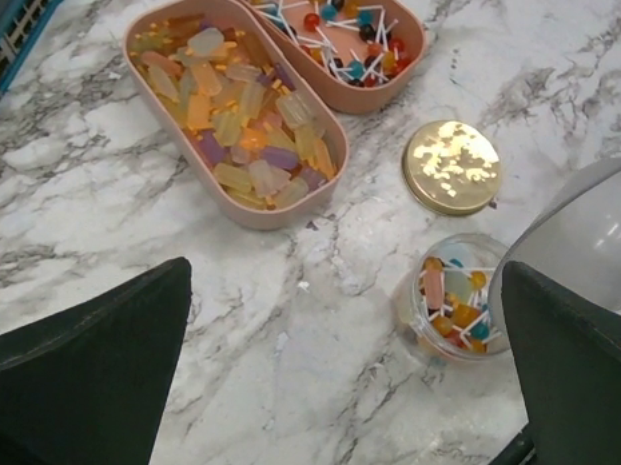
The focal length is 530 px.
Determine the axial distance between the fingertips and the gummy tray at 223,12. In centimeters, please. The along-axis distance from the fingertips to the gummy tray at 223,12 works out to 30.2 centimeters.
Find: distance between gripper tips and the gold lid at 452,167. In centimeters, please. The gap from the gripper tips to the gold lid at 452,167 is around 29.5 centimeters.
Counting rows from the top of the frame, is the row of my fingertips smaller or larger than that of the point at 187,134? The row number is larger for the fingertips.
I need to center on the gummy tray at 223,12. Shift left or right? The lateral correction needed for the gummy tray at 223,12 is to the left.
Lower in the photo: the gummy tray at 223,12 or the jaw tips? The jaw tips are lower in the photo.
